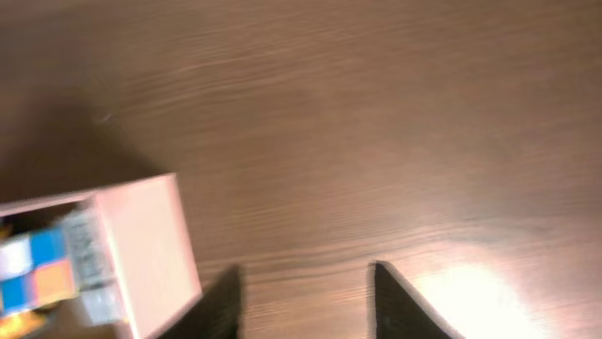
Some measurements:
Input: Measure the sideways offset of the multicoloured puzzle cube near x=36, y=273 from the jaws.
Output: 19.1 cm left
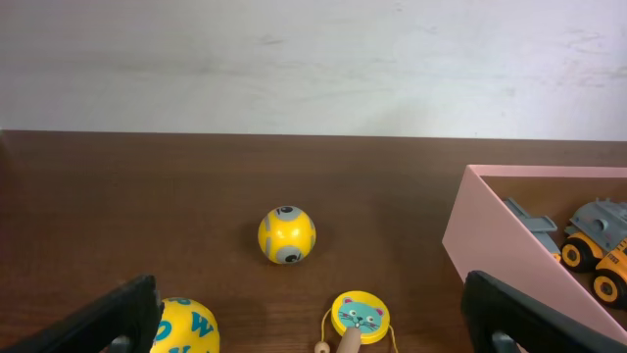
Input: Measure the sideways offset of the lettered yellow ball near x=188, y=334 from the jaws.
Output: 7.7 cm left
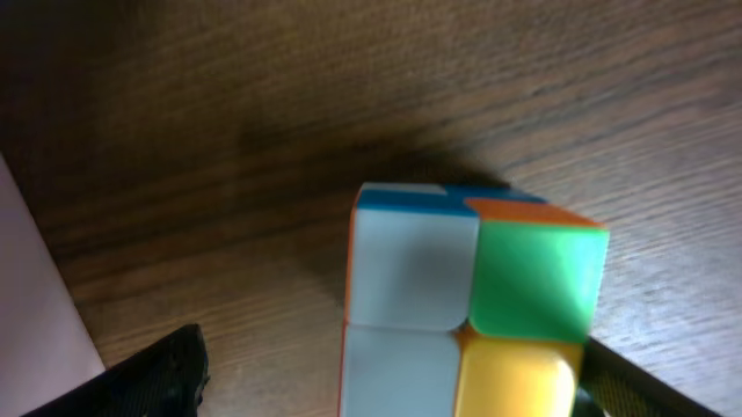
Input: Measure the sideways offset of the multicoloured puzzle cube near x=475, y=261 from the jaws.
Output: 2.2 cm right
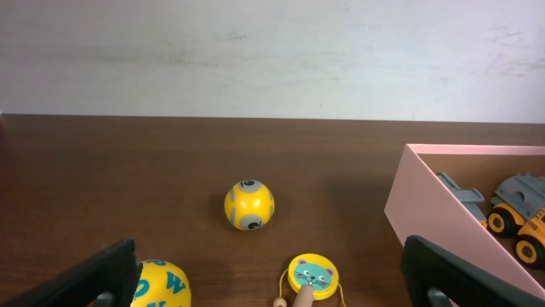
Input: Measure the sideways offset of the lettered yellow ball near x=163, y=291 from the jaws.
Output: 7.7 cm left
